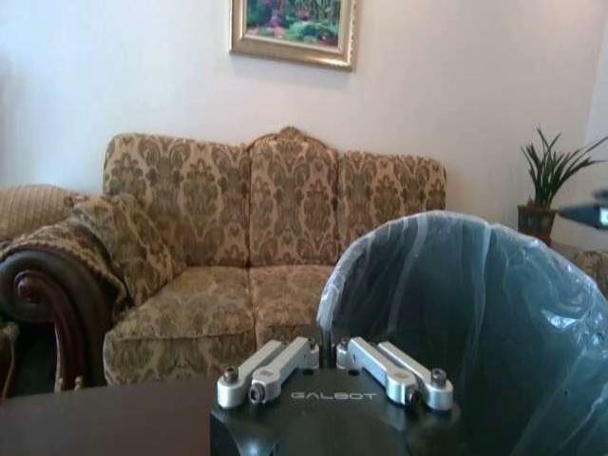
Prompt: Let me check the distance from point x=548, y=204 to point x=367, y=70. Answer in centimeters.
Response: I'd say 161 cm.

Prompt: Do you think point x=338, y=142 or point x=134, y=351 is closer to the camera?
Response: Point x=134, y=351, by the look of it.

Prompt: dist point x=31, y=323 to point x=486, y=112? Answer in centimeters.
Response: About 287 cm.

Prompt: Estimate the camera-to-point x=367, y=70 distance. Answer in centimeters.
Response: The depth is 215 cm.

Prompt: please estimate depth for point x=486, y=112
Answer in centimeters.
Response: Estimated at 241 cm.

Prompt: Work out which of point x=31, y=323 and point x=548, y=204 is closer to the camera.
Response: It looks like point x=31, y=323 is nearer.

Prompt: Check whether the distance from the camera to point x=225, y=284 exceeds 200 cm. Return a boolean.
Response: false

